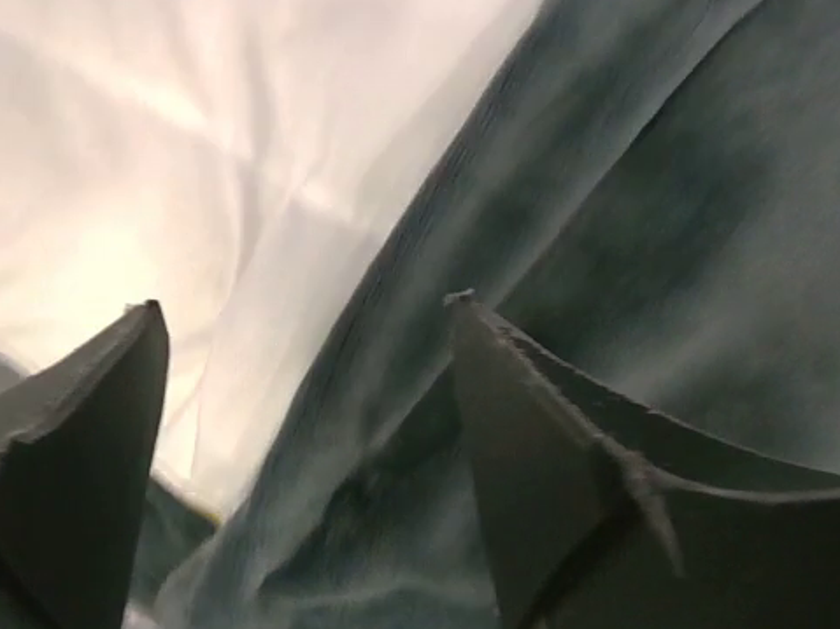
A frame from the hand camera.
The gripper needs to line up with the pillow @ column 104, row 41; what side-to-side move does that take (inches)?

2.9 inches to the left

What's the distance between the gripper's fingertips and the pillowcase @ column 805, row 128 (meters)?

0.153 meters

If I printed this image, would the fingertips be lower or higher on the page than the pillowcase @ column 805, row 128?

lower

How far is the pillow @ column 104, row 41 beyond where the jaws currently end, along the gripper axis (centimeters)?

13.8 centimeters

